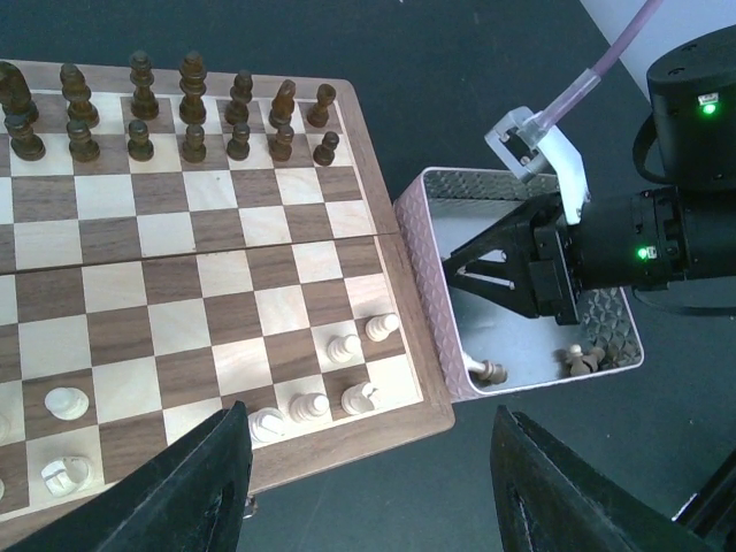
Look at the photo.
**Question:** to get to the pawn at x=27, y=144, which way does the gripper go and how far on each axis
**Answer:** 19.8 centimetres to the left, 3.1 centimetres up and 18.7 centimetres forward to get there.

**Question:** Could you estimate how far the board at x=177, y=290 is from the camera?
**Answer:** About 26.6 centimetres from the camera.

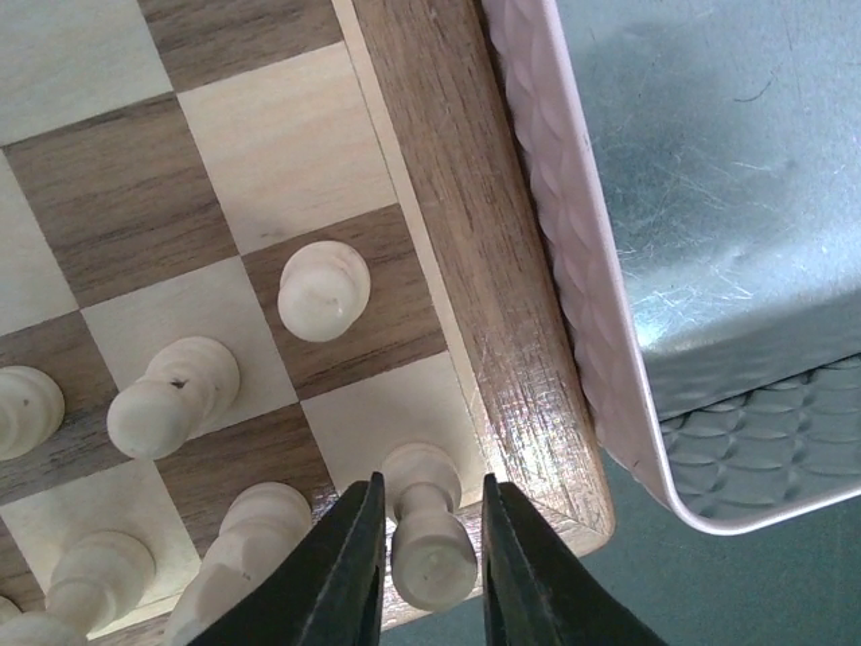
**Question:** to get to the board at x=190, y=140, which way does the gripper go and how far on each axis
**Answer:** 4.3 centimetres to the left, 6.1 centimetres up and 2.4 centimetres forward to get there.

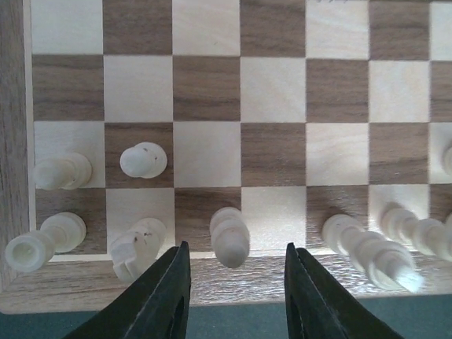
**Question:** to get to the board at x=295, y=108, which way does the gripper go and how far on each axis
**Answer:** 2.6 centimetres to the right, 3.0 centimetres up and 6.7 centimetres forward to get there.

